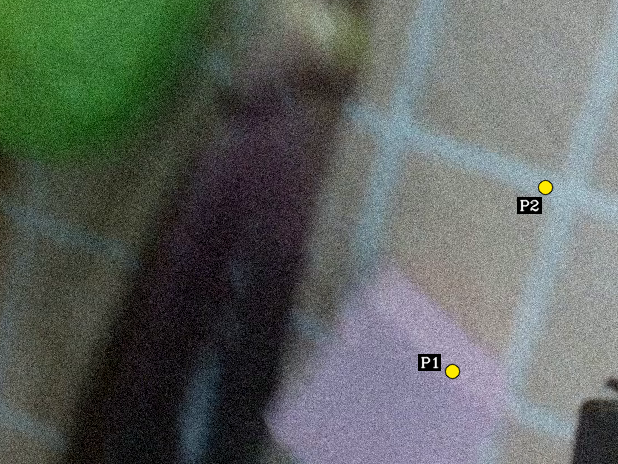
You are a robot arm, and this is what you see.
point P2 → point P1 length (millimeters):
50
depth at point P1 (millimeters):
200
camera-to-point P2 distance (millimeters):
224
